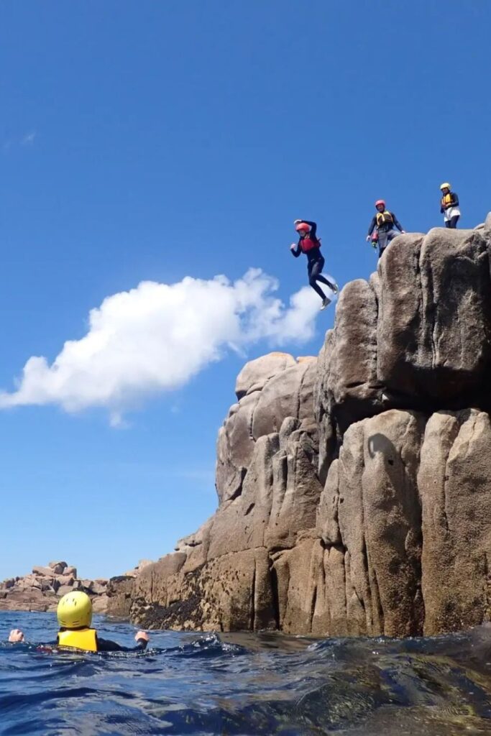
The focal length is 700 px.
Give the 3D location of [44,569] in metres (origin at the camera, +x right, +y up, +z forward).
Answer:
(-18.14, -18.18, 62.94)

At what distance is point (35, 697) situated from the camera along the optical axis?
8.04 m

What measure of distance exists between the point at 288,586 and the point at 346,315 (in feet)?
23.8

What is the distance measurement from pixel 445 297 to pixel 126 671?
9.91 m

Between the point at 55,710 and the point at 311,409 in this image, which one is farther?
the point at 311,409

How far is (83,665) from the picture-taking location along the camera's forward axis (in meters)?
10.4

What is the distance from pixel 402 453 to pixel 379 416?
1264 mm

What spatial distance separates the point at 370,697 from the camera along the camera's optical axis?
7676mm

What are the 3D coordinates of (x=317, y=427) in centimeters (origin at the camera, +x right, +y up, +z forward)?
(215, -177, 2088)

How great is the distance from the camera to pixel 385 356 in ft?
52.0

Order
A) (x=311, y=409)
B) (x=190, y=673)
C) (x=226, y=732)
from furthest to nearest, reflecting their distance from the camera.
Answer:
(x=311, y=409)
(x=190, y=673)
(x=226, y=732)

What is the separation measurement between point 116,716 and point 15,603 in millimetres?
52468

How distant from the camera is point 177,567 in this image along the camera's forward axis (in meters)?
25.4

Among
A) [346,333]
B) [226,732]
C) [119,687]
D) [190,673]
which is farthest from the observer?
[346,333]

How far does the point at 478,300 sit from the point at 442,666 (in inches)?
327

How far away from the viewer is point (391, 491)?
1461 centimetres

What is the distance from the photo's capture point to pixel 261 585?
18594mm

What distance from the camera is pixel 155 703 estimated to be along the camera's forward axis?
7.73m

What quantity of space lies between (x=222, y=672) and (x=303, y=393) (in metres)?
17.0

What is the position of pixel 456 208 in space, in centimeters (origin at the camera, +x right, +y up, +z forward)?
(557, 423, 1845)

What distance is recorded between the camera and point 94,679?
30.7 feet

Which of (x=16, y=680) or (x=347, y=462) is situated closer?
(x=16, y=680)

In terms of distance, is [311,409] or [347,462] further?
[311,409]
